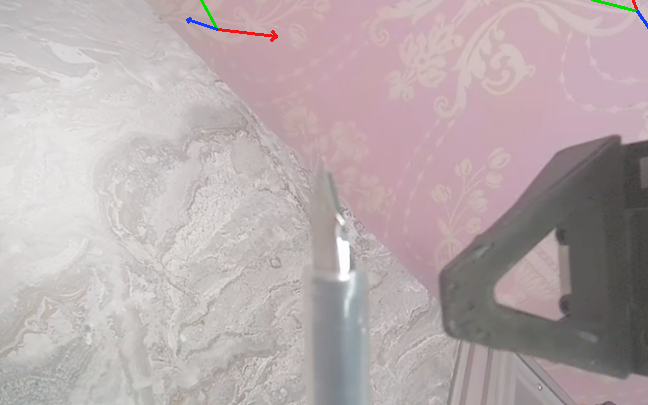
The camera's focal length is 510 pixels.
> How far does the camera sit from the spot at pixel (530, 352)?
Roughly 12.5 centimetres
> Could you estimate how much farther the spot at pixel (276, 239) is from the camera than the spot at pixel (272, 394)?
Roughly 10.8 centimetres
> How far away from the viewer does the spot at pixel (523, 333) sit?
Roughly 12.3 centimetres
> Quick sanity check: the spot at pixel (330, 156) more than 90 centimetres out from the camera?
No
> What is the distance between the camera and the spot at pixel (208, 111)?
Roughly 53.7 centimetres
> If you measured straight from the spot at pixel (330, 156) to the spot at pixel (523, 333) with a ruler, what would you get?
Roughly 53.3 centimetres
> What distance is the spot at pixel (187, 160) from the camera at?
Roughly 47.6 centimetres
